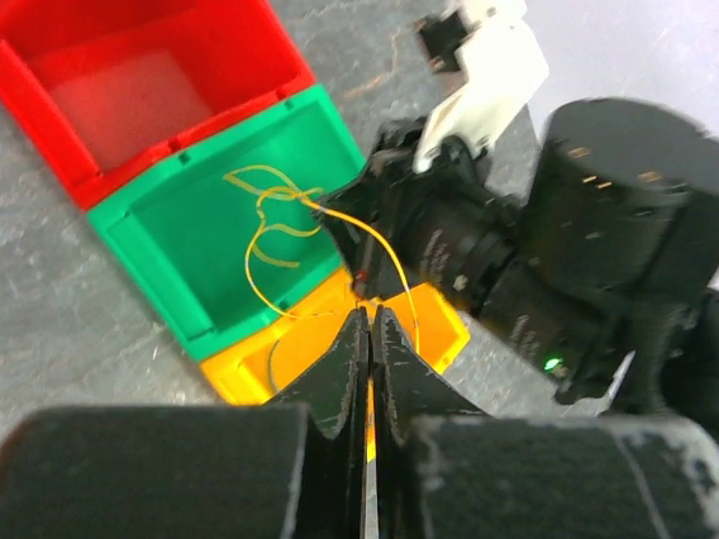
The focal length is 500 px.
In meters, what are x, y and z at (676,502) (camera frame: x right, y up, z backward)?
(0.019, -0.014, -0.030)

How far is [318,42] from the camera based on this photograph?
473 millimetres

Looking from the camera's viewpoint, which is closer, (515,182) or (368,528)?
(368,528)

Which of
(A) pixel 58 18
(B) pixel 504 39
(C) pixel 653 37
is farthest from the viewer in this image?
(C) pixel 653 37

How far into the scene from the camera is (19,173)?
328 millimetres

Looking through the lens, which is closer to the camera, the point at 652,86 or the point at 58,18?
the point at 58,18

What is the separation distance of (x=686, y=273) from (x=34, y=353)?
1.166 feet

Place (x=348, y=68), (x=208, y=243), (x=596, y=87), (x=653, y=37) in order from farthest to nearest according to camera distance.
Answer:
(x=596, y=87) > (x=653, y=37) > (x=348, y=68) > (x=208, y=243)

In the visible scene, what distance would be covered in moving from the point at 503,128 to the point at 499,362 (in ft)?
1.165

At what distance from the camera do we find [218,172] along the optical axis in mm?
397

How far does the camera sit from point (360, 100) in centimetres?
49.1

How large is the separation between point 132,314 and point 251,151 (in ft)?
0.523

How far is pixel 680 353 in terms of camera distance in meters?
0.191

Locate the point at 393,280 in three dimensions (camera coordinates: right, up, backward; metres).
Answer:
(0.019, -0.006, -0.273)

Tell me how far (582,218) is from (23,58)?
36.0cm

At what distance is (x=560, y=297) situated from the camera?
0.650ft

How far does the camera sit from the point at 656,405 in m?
0.168

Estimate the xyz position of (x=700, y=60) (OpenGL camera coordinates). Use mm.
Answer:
(373, 229, -518)

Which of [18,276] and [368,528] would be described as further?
[18,276]

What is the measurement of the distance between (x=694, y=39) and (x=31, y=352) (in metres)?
0.677

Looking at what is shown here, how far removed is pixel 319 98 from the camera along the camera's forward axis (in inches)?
14.46

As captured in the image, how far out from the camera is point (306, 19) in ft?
1.542

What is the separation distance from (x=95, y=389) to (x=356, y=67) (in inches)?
14.44
